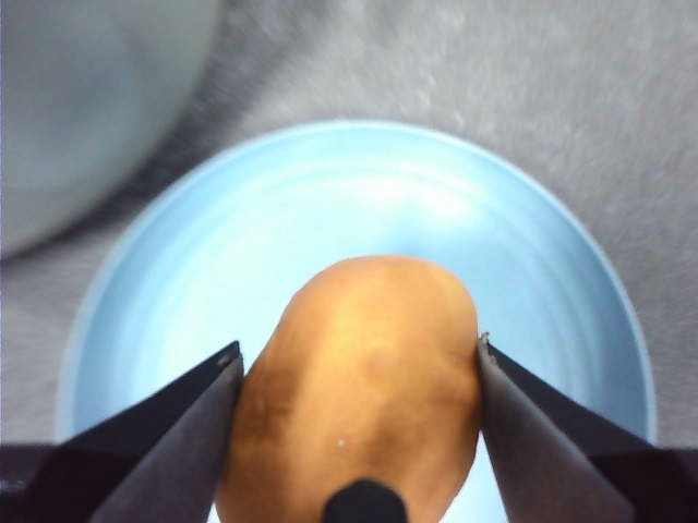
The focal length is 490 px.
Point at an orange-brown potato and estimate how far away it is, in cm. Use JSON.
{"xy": [362, 387], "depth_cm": 9.7}
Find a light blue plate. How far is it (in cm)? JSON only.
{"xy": [204, 271], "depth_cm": 20.0}
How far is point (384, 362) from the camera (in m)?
0.100
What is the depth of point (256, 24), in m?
0.241
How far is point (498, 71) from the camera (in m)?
0.231
